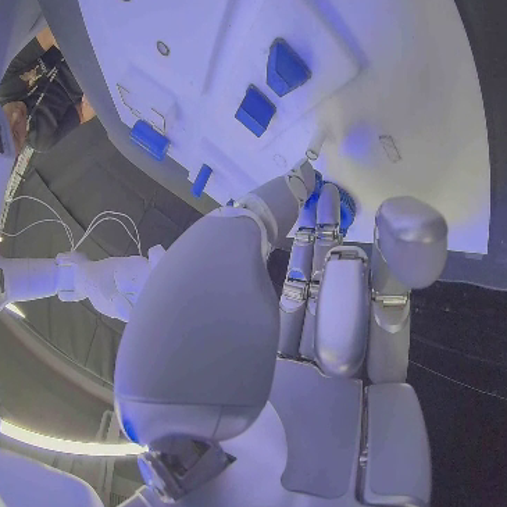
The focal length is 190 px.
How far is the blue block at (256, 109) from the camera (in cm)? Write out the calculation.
Actual span ≈ 2.2 cm
Edges: (243, 124), (266, 98)
Span in the image = √((266 − 243)² + (124 − 98)²) = 35 px
Depth = focal length × actual span ÷ span in the image = 190 × 2.2 ÷ 35 = 11.9 cm
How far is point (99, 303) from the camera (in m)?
0.295
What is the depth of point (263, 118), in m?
0.114
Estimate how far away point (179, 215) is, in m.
1.214
